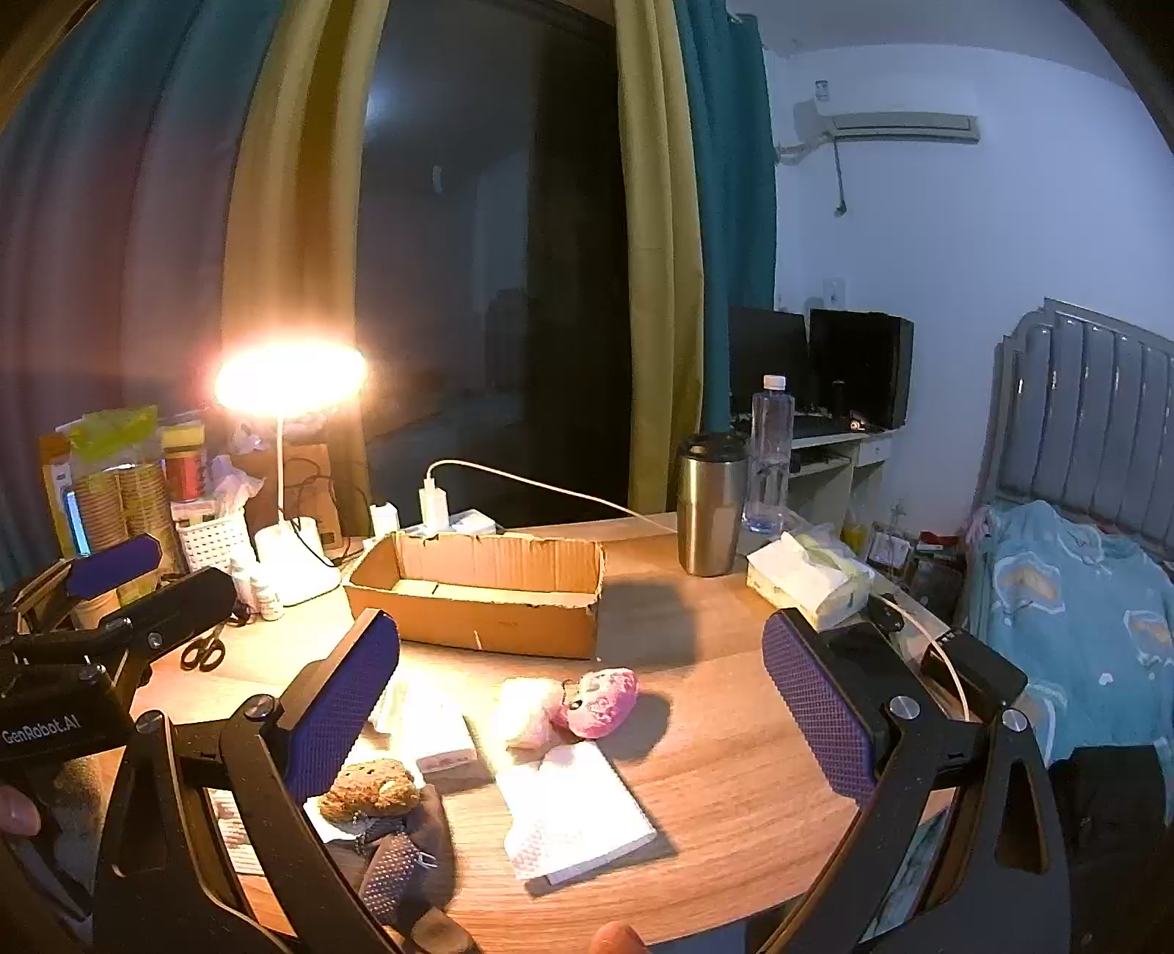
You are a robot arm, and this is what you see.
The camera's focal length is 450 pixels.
Prompt: To pick up the steel tumbler, how wide is it across in centimetres? A rough figure will do. Reply in plain English.
Response: Side to side, the width of the steel tumbler is about 8 centimetres.

Prompt: Quick one: depth of the desk lamp in centimetres? A rough figure will do. Reply in plain English.
Response: The desk lamp is at a depth of 36 centimetres.

Prompt: Camera distance of the pink plush in centimetres? A rough figure will do. Reply in plain English.
Response: The range from the camera to the pink plush is 32 centimetres.

Prompt: How distant is the steel tumbler at (711, 492) from the cardboard box at (519, 591) in centimetres? A rough figure will do. Reply in plain English.
Response: Going straight from the cardboard box at (519, 591) to the steel tumbler at (711, 492) covers 25 centimetres.

